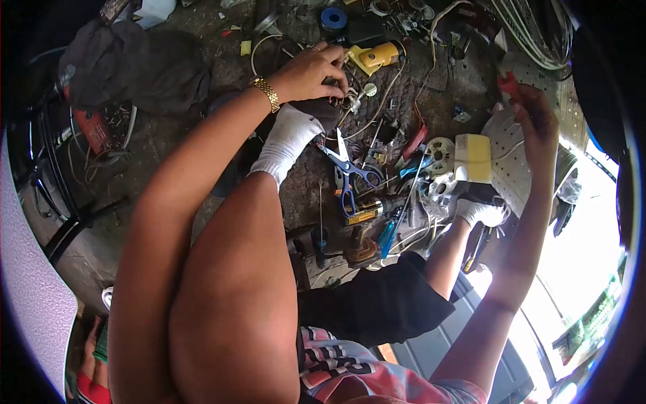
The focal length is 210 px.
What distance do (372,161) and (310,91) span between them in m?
0.292

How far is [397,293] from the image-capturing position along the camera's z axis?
1.339ft

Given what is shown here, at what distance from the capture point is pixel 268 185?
1.006ft

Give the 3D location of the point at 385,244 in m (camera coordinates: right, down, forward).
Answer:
(0.238, 0.145, 0.675)

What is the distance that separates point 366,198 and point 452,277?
32.9 cm

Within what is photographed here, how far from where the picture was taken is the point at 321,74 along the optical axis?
0.886 feet

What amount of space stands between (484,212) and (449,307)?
15.41 inches

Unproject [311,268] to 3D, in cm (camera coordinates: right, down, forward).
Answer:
(-1.5, 24.0, 72.9)

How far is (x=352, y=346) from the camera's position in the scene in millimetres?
242

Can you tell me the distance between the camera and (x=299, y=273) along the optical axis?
1.912 feet

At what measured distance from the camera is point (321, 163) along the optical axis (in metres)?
0.499

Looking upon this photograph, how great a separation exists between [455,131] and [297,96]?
1.648 ft

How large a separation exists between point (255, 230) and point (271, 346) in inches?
4.21

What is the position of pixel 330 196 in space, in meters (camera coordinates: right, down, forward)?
(0.041, -0.016, 0.578)

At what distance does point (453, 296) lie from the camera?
654mm

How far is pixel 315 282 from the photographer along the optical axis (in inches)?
29.32

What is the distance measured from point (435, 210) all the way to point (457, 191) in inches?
5.20

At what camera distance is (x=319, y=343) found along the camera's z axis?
241 millimetres
